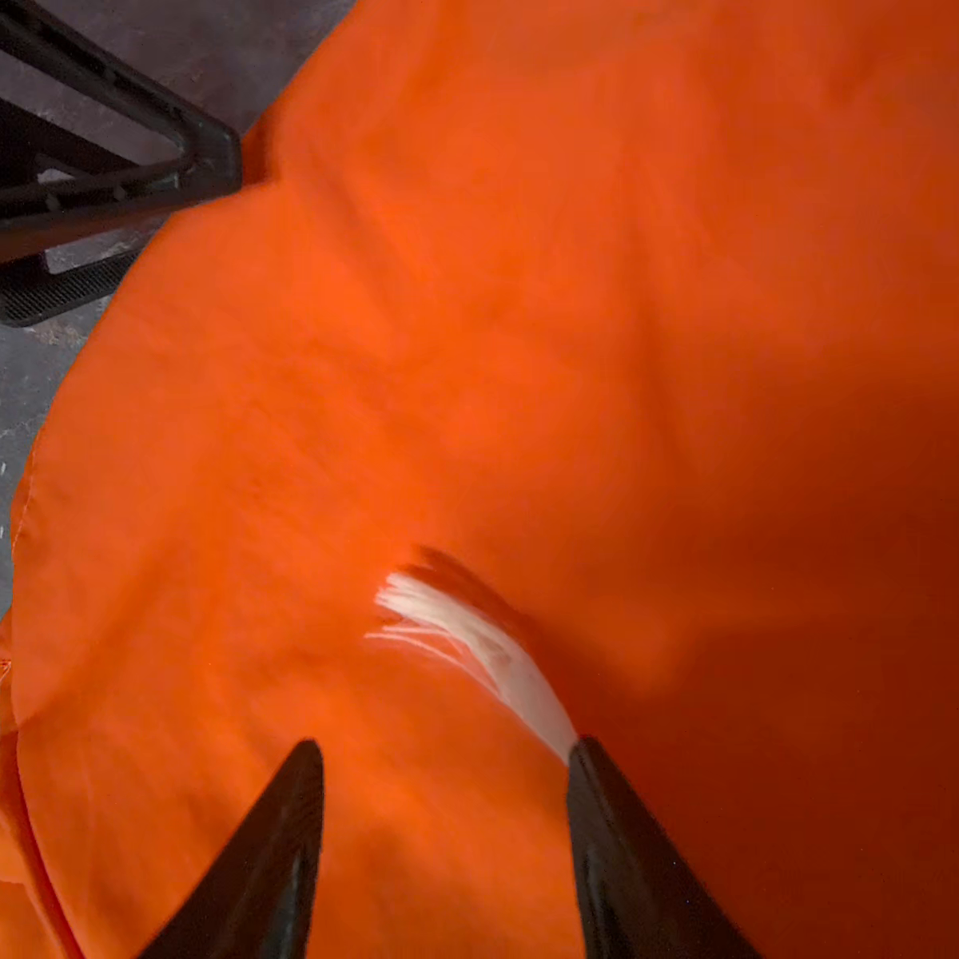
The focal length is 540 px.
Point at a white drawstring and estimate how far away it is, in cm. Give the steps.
Pixel: (468, 640)
Endpoints: (377, 594), (567, 715)
Size in the image = √((567 − 377)² + (715 − 594)²) = 225 px
Actual size ≈ 5.1 cm
Depth = focal length × actual size ÷ size in the image = 540 × 5.1 ÷ 225 = 12.2 cm
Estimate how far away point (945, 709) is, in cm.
8.9
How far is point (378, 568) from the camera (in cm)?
13.8
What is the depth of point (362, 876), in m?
0.129
